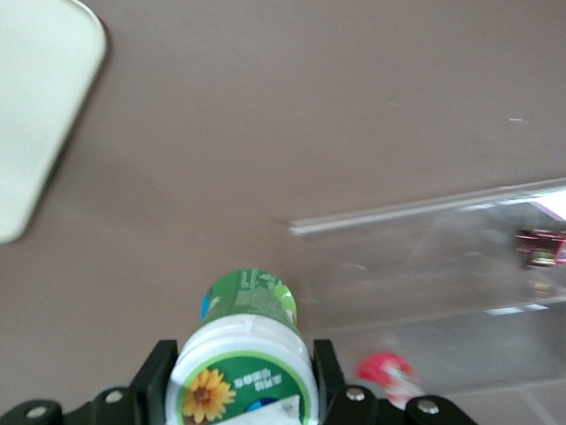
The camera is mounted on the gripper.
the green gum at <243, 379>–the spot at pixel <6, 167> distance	40 centimetres
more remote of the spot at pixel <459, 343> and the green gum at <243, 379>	the spot at pixel <459, 343>
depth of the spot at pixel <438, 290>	43 centimetres
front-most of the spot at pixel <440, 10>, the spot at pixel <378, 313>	the spot at pixel <440, 10>
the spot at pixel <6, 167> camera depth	40 centimetres
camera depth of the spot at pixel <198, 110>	39 centimetres
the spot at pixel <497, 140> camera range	40 centimetres
